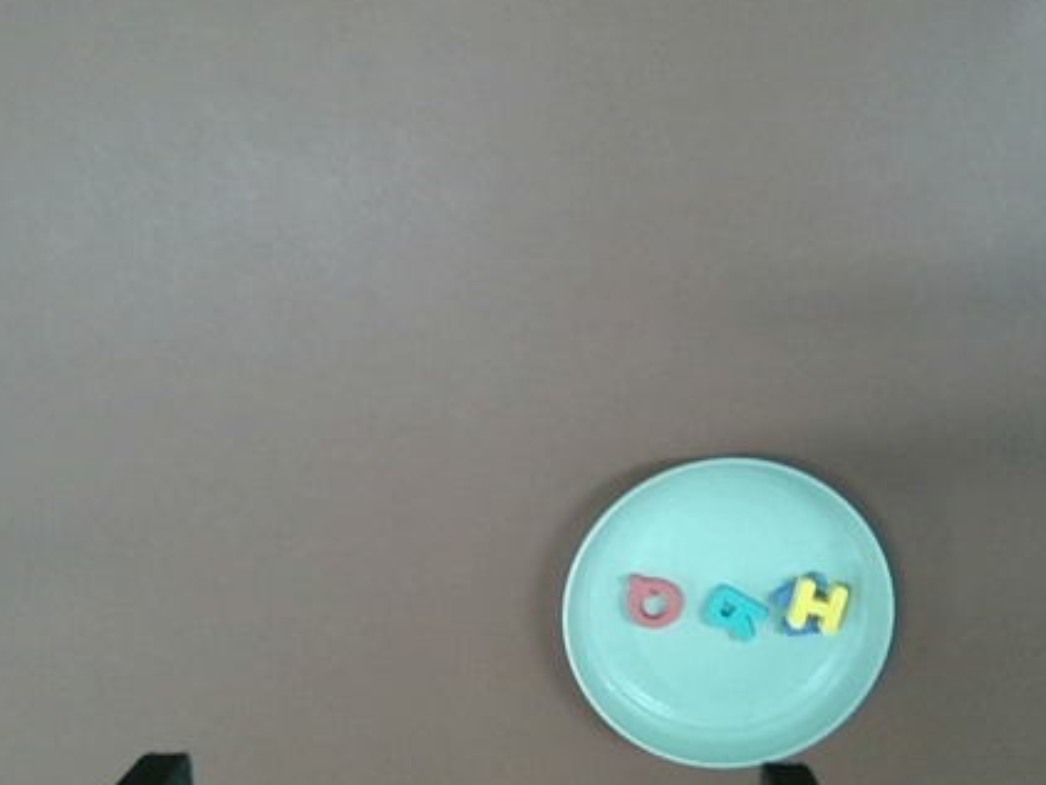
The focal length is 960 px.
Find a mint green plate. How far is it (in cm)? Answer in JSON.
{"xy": [692, 659], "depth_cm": 61.0}
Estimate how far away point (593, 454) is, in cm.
58.9
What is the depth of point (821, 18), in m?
0.532
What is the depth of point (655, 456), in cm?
58.8
